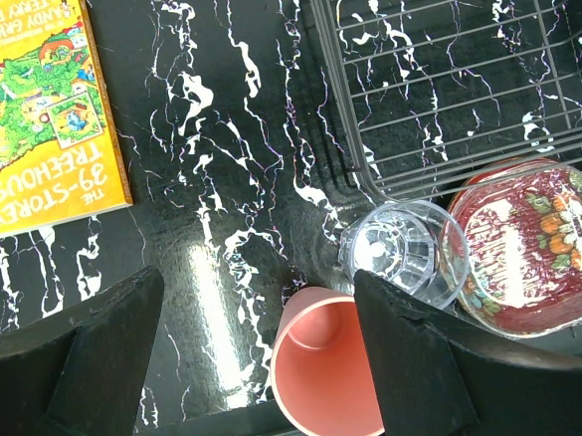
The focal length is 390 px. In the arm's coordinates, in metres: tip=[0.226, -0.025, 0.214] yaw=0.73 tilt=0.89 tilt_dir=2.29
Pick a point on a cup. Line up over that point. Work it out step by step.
Cup: pixel (324, 391)
Where the gripper would land: (261, 249)
Gap right in the image ≈ 0.046 m
Gap up in the image ≈ -0.094 m
Image right, in the arm's axes = (cos(yaw), sin(yaw)) = (cos(0.73), sin(0.73)) = (0.745, 0.667)
Image up, in the arm's axes = (-sin(yaw), cos(yaw)) = (-0.667, 0.745)
Move = gap right × image right + gap up × image up = 0.046 × (0.745, 0.667) + (-0.094) × (-0.667, 0.745) = (0.097, -0.039) m
New position = tip + move = (0.226, -0.025) + (0.097, -0.039) = (0.323, -0.064) m
Length of the move = √(0.097² + (-0.039)²) = 0.105 m
Lined up before moving (within 0.02 m)? 0.105 ≥ 0.02, so no
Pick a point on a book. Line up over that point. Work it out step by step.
Book: pixel (41, 162)
Where the gripper would land: (261, 249)
Gap right in the image ≈ -0.190 m
Gap up in the image ≈ 0.074 m
Image right, in the arm's axes = (cos(yaw), sin(yaw)) = (cos(0.73), sin(0.73)) = (0.745, 0.667)
Image up, in the arm's axes = (-sin(yaw), cos(yaw)) = (-0.667, 0.745)
Move = gap right × image right + gap up × image up = -0.190 × (0.745, 0.667) + 0.074 × (-0.667, 0.745) = (-0.191, -0.072) m
New position = tip + move = (0.226, -0.025) + (-0.191, -0.072) = (0.035, -0.097) m
Length of the move = √((-0.191)² + (-0.072)²) = 0.204 m
Lined up before moving (within 0.02 m)? 0.204 ≥ 0.02, so no
